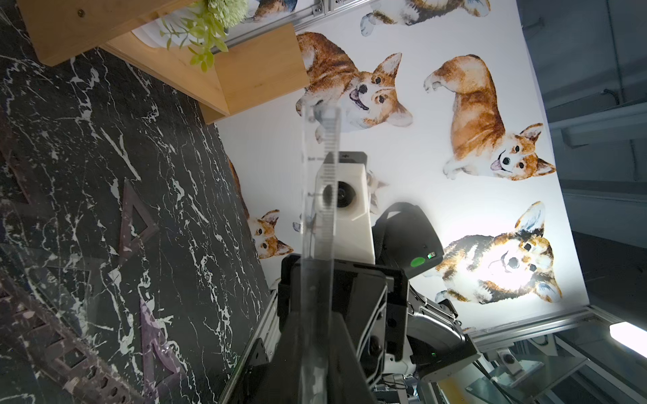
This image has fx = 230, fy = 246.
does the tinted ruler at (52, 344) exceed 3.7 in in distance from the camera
yes
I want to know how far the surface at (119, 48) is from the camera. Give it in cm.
28.4 cm
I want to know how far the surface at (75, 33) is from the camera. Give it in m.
0.256 m
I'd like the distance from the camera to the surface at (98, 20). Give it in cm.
25.2 cm
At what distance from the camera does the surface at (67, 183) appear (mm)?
254 mm
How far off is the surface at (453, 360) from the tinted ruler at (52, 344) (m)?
0.497 m
